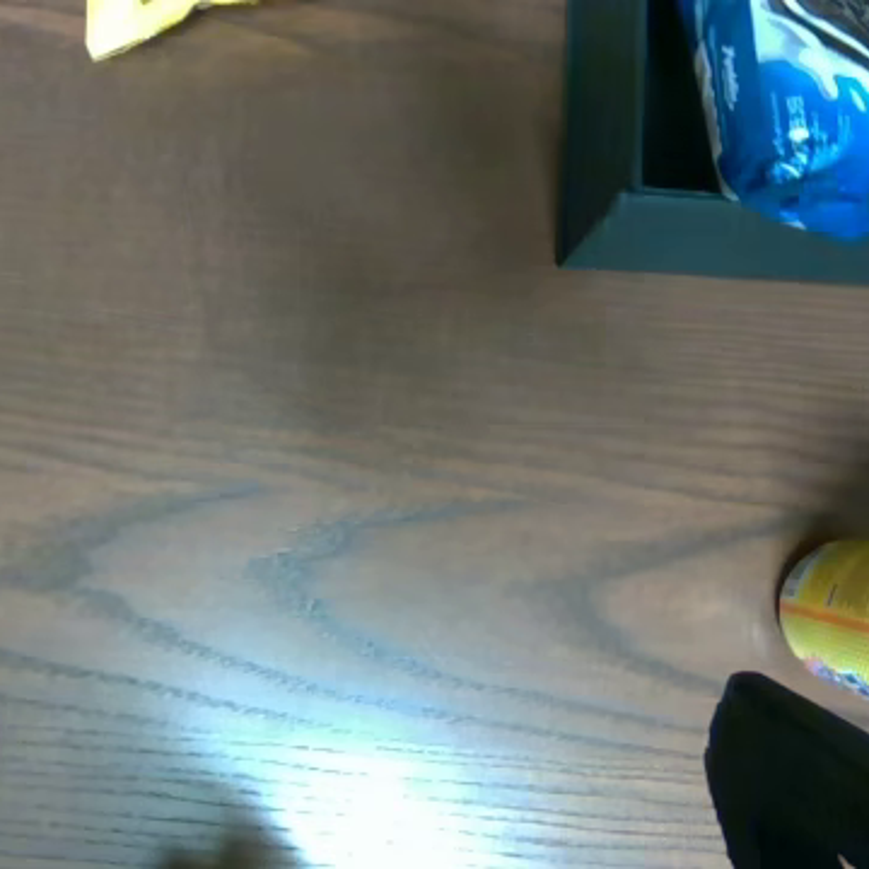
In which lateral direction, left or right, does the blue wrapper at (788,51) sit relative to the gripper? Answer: right
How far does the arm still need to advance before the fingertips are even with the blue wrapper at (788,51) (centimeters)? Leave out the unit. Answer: 17
